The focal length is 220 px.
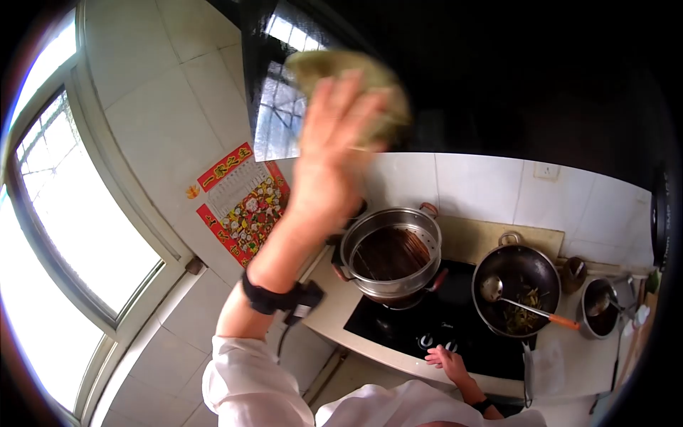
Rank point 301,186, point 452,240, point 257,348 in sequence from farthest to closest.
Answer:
point 452,240 → point 257,348 → point 301,186

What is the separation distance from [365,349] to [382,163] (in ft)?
2.263

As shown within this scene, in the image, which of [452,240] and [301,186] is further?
[452,240]

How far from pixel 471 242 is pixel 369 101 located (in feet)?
2.535

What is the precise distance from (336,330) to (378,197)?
0.555 m

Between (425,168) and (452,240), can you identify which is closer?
(425,168)

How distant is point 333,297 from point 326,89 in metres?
0.811

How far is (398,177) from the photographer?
2.623 feet

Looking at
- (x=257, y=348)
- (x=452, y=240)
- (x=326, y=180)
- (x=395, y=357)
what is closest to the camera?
(x=326, y=180)

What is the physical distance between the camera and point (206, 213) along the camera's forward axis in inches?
25.19

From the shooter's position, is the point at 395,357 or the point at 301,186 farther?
the point at 395,357

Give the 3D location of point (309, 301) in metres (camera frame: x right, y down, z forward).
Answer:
(-0.031, 0.106, 0.255)

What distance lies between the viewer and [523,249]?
1.807 feet

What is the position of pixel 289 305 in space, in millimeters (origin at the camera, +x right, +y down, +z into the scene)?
(-55, 111, 250)

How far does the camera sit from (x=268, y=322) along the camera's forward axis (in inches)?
10.46

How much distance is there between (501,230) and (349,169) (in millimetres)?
638

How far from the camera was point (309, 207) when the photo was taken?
0.201m

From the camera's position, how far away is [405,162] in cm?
74.5

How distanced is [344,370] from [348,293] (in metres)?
0.798

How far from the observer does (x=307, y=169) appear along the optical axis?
0.204 meters

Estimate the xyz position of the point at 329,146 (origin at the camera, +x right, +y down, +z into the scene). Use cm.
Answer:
(-0.4, -6.1, 18.7)

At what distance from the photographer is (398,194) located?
32.94 inches

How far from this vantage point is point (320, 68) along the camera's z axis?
0.182 meters
